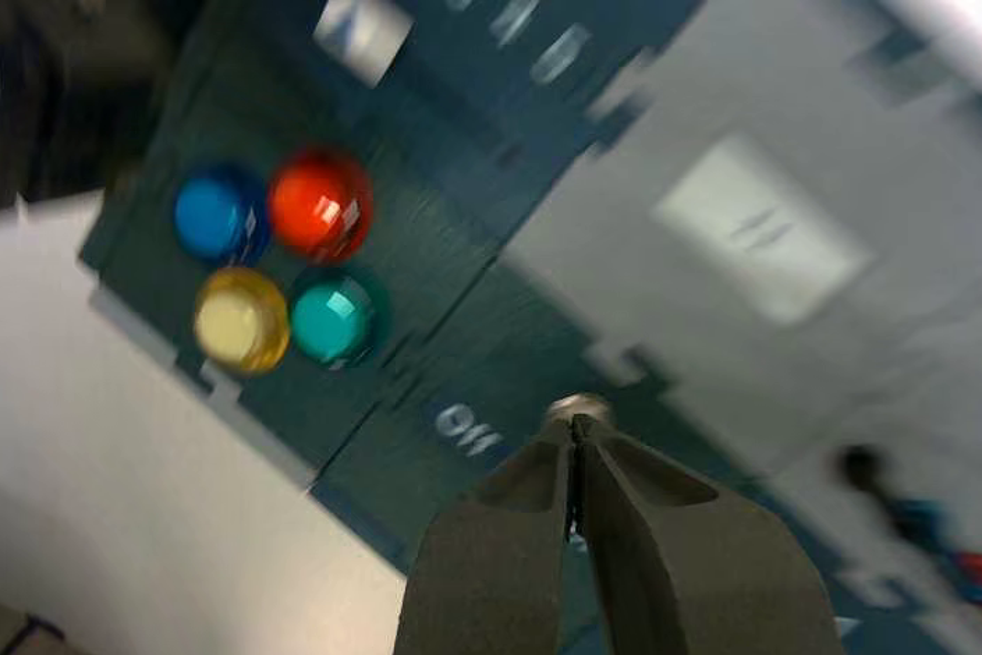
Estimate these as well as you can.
To fit around the white label at pixel (x=738, y=208), the fingers should spread 0.03 m.
Measured from the camera, the white label at pixel (x=738, y=208) is 0.15 m away.
Based on the photo, the length of the white label at pixel (x=738, y=208) is estimated at 0.05 m.
